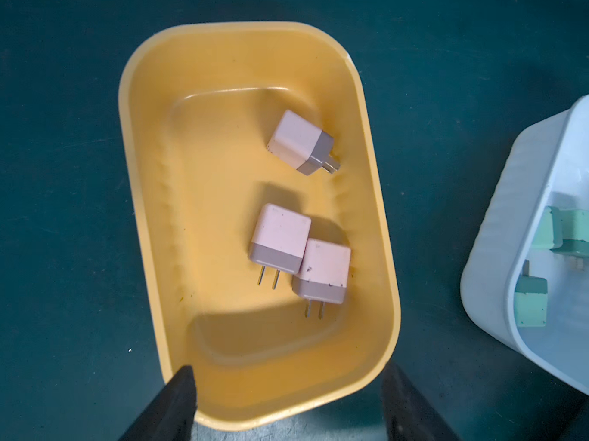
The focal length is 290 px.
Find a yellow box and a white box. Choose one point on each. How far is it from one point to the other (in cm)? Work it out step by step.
Yellow box: at (149, 149), depth ≈ 19.9 cm
White box: at (497, 238), depth ≈ 26.4 cm
Difference across the image ≈ 29.5 cm
Depth difference = 26.4 - 19.9 = 6.5 cm
Total distance = sqrt(difference across the image^2 + depth difference^2) = sqrt(29.5^2 + 6.5^2) = 30.2 cm
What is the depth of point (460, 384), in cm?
28.8
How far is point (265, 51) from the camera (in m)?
0.22
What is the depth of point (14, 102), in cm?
21.6
